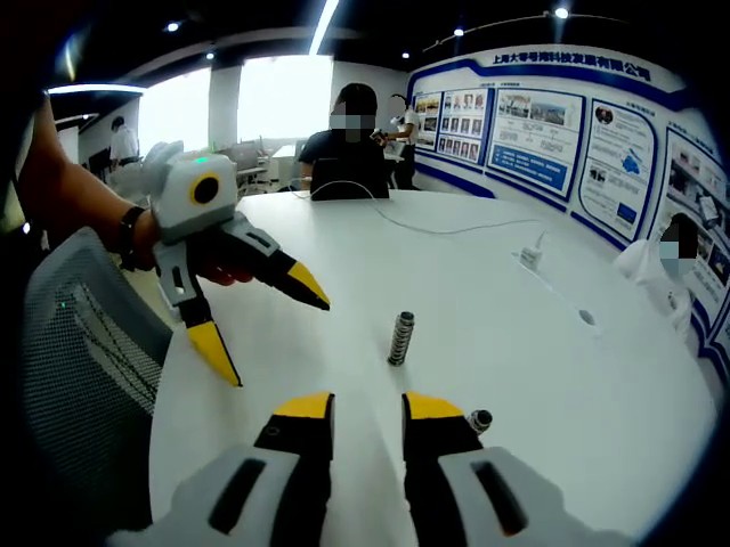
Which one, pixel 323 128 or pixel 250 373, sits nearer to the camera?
pixel 250 373

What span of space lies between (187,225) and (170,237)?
18 millimetres

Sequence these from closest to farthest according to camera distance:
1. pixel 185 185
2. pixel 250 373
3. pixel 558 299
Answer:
1. pixel 185 185
2. pixel 250 373
3. pixel 558 299

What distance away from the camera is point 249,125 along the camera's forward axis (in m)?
3.23

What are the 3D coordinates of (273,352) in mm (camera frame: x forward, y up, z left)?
(210, -68, 91)

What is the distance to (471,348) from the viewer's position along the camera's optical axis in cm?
23.5

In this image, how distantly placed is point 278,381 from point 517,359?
245 millimetres

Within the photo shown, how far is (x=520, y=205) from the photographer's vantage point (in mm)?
957

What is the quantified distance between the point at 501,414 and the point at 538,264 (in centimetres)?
39.6

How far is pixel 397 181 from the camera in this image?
2.34m

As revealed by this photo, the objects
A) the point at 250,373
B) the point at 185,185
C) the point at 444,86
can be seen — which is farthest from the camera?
the point at 444,86

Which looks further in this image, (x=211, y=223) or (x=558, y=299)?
(x=558, y=299)

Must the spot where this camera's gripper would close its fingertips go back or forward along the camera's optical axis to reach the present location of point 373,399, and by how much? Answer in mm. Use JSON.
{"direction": "forward", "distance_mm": 56}

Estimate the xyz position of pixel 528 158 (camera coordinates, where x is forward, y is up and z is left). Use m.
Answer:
(1.795, 1.241, -1.614)

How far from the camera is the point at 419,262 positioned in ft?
1.23

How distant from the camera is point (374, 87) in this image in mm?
3481

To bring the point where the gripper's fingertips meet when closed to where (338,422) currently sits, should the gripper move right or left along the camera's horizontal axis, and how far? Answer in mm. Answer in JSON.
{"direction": "left", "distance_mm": 28}

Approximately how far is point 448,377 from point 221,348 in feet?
0.63

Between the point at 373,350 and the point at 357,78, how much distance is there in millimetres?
4960

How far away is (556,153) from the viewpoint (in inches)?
57.44

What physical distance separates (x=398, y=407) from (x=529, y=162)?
2.62 meters

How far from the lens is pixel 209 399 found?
0.509 ft

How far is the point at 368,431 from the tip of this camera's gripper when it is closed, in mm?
61

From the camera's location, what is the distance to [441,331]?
0.25 meters

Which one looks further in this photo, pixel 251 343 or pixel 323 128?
pixel 323 128

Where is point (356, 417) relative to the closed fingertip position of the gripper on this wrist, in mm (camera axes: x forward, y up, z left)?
(41, -45, 14)

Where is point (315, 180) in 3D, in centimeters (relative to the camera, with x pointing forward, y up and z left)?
(58.9, 26.9, 14.2)
